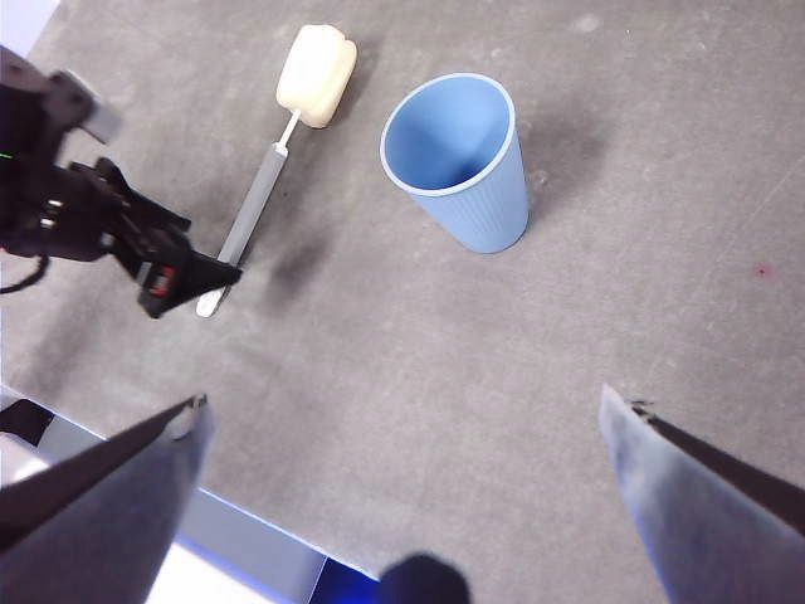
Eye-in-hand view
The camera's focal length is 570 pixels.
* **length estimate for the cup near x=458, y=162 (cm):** 11.4
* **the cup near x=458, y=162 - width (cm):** 7.8
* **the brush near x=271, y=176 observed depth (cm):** 50.4
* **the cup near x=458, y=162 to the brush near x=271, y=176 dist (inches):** 7.3
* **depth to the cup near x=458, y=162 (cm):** 40.8
